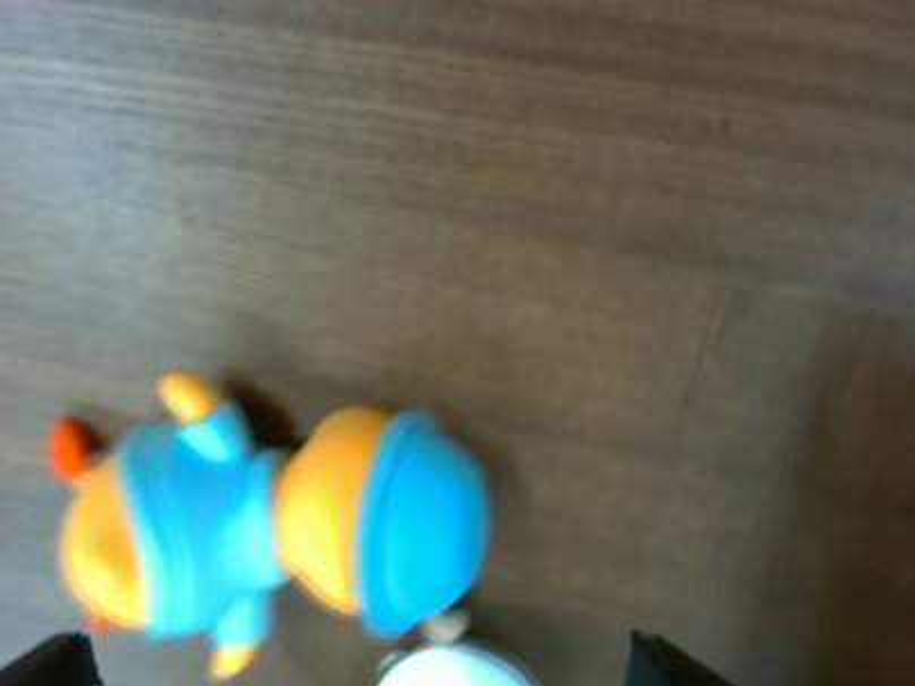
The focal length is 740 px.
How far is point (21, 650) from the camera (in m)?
0.23
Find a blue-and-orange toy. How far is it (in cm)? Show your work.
Pixel: (209, 519)
Edges: (70, 505), (479, 571)
Size in pixels = sqrt((479 - 70)^2 + (571 - 505)^2) = 414 px
Real size: about 9.8 cm
Depth = focal length * real size / size in pixels = 740 * 9.8 / 414 = 17.5 cm
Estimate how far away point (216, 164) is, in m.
0.19
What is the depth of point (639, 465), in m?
0.21
